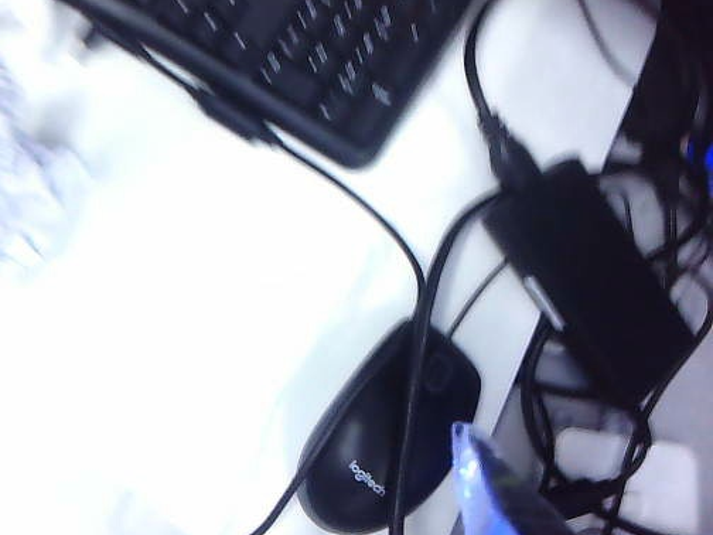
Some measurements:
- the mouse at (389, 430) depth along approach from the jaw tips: 14 centimeters.
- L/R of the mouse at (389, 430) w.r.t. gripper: Right.
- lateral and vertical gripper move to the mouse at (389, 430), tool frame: Right 6 centimeters / down 17 centimeters.
